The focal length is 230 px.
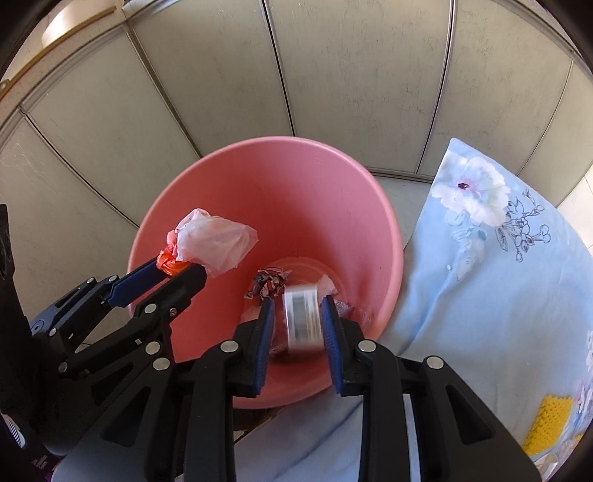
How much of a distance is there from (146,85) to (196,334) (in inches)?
26.52

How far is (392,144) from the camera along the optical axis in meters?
0.579

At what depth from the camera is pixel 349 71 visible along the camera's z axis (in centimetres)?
40.8

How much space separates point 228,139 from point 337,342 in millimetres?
749

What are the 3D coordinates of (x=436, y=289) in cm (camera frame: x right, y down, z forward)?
(8.9, 2.9, 12.4)

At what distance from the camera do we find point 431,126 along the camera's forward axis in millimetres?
482

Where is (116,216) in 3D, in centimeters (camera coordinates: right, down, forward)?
(-46.8, -7.2, 45.3)

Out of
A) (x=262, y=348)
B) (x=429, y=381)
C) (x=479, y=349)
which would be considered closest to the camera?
(x=429, y=381)

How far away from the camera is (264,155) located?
213mm

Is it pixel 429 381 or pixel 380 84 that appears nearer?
pixel 429 381

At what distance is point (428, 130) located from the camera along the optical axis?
49.3 cm

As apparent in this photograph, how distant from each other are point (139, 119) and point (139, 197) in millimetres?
228

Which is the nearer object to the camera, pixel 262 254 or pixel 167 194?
pixel 167 194

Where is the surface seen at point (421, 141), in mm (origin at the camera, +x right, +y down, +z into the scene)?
(357, -295, 536)

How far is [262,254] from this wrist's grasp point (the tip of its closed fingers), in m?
0.211

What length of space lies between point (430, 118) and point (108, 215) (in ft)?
2.843

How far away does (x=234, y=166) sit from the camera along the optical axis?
0.721 ft

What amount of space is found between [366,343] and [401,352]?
2.18 inches

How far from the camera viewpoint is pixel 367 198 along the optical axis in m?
0.166

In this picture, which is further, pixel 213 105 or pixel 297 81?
pixel 213 105

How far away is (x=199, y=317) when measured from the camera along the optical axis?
0.228 metres

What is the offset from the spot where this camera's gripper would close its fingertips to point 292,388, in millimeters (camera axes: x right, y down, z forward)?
(-4, 44, -19)

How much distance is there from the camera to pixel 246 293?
313 mm

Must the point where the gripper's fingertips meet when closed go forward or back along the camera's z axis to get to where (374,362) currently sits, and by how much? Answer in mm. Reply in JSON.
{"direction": "back", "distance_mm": 61}

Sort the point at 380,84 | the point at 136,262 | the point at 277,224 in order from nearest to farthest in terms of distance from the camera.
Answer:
the point at 136,262
the point at 277,224
the point at 380,84

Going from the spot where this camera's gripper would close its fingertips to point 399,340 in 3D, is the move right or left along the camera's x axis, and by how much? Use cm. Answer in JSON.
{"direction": "right", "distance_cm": 5.9}
